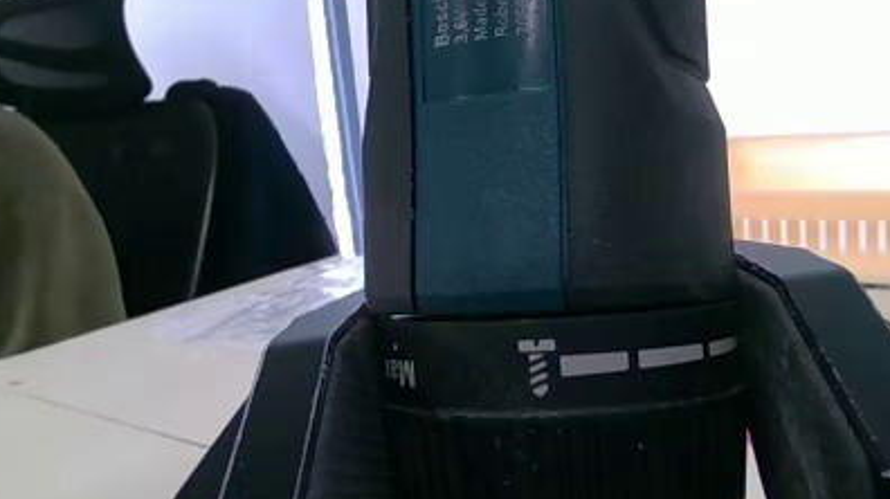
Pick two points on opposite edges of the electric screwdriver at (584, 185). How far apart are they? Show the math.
Actual span: about 3.5 cm
Opposite edges: (367, 200), (725, 176)
Apparent span = sqrt((725 - 367)^2 + (200 - 176)^2) = 359 px
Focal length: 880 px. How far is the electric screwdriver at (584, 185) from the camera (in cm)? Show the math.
Depth = focal length * actual span / apparent span = 880 * 3.5 / 359 = 8.6 cm
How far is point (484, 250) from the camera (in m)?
0.081
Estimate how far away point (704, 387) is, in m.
0.081
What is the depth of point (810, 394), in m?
0.068
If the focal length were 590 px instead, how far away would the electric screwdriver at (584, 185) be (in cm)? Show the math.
Depth = focal length * actual span / apparent span = 590 * 3.5 / 359 = 5.8 cm
